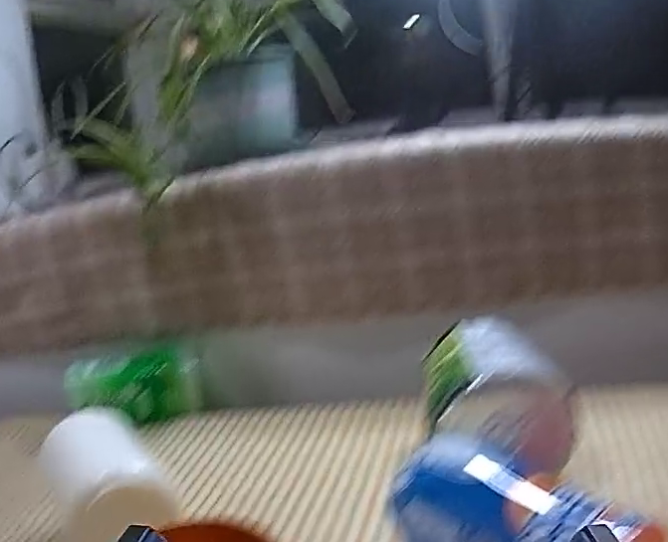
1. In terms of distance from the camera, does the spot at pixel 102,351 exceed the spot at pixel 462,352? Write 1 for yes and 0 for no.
1
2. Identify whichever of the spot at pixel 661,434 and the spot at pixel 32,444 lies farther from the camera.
The spot at pixel 32,444.
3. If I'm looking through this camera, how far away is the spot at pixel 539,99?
55.6 cm.
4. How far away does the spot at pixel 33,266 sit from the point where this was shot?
56.2 cm.
